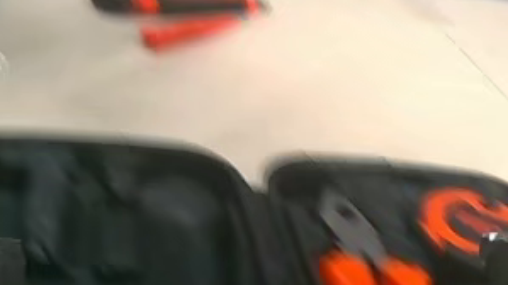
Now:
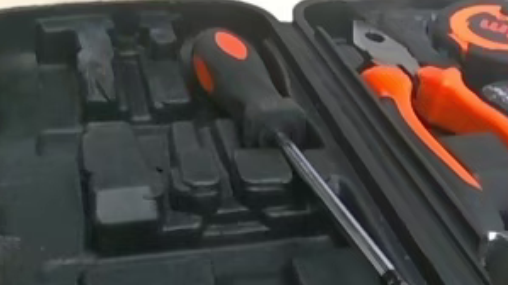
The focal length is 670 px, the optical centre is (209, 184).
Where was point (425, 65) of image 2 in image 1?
[392, 257]
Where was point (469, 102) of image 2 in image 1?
out of view
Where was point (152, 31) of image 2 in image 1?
[113, 177]
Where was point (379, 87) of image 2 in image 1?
[337, 283]
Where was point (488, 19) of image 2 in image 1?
[466, 210]
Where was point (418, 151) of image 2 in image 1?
out of view
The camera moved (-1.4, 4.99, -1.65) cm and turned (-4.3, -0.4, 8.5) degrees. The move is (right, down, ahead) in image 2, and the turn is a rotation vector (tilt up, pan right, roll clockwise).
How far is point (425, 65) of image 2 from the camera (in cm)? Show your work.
Match in image 1: (392, 257)
Lens distortion: small
Without the rotation = (392, 257) rotated by (4.3, 0.4, -8.5) degrees = (401, 179)
Shift in y = 179 - 65 = 114 px
Pixels from centre = 179 - 184 = -5 px
Depth = (focal length · move down - pixels from centre · move ahead) / shift = (670 · 4.99 - (-5) · (-1.65)) / 114 = (3343.3 - 8.25) / 114 = 3335.05 / 114 = 29.3 cm
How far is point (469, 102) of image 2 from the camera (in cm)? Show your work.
Match in image 1: out of view, so can't triangulate
Depth by eye ≈ 26.3 cm
